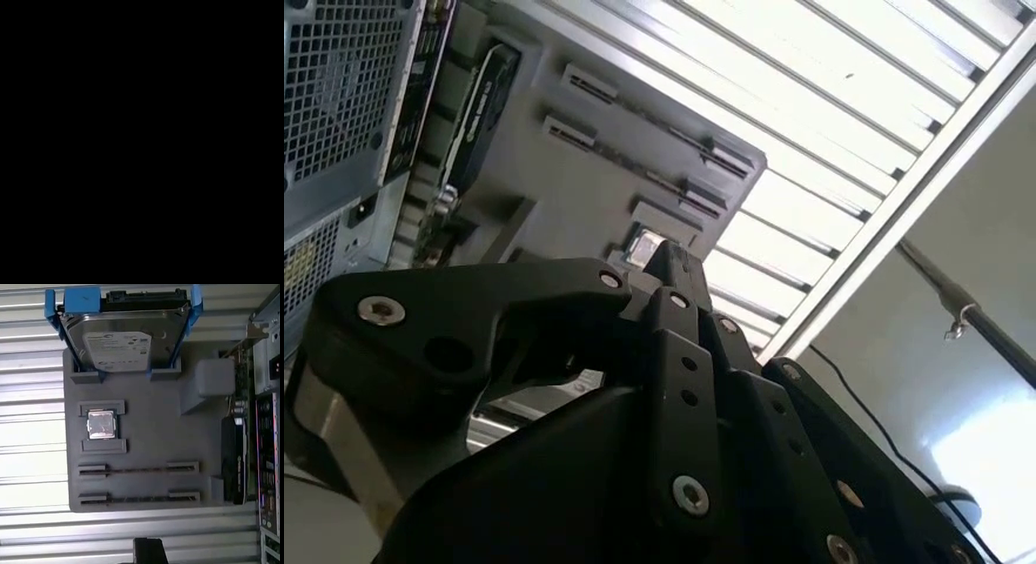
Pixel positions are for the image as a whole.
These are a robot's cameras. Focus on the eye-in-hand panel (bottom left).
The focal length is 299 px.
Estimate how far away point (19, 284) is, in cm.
37.2
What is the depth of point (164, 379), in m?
0.360
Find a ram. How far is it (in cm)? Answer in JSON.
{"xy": [138, 470], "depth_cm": 36.6}
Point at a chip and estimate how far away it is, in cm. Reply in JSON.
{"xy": [103, 424], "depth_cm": 35.6}
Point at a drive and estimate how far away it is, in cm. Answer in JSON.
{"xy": [119, 343], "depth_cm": 27.1}
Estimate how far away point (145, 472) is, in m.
0.366
